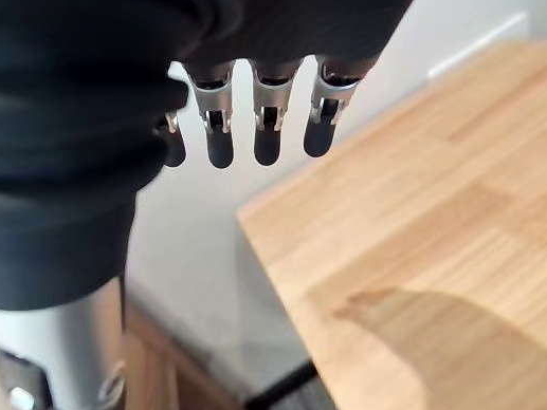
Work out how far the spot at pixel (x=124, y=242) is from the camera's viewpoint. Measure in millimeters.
The depth of the spot at pixel (x=124, y=242) is 70 mm.

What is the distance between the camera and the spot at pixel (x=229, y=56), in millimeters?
The spot at pixel (x=229, y=56) appears at a camera distance of 78 mm.

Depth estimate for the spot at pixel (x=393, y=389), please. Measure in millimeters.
The spot at pixel (x=393, y=389) sits 240 mm from the camera.

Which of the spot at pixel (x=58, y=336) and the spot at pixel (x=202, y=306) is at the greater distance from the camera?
Comparing the spot at pixel (x=202, y=306) and the spot at pixel (x=58, y=336), the more distant object is the spot at pixel (x=202, y=306).

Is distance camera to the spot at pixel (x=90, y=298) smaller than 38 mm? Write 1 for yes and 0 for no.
0

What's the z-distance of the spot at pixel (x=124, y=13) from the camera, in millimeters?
The range from the camera to the spot at pixel (x=124, y=13) is 43 mm.

